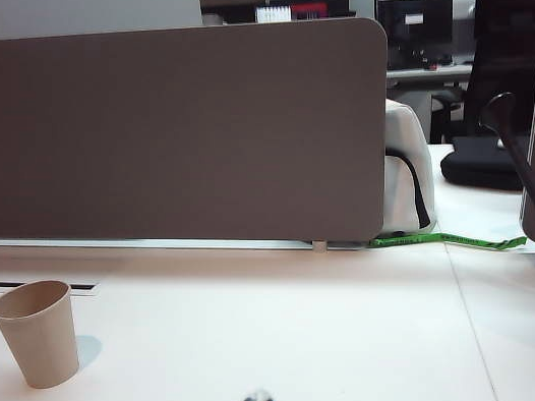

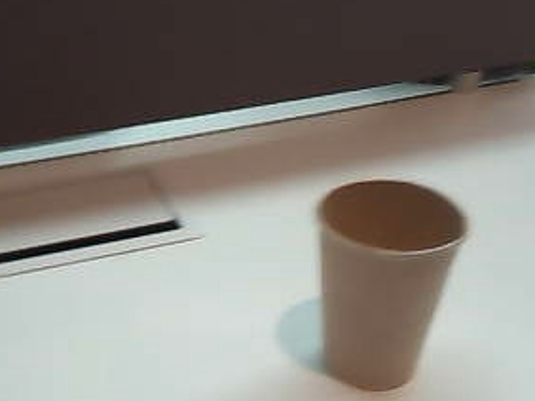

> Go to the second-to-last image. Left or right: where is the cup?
left
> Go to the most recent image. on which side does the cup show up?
right
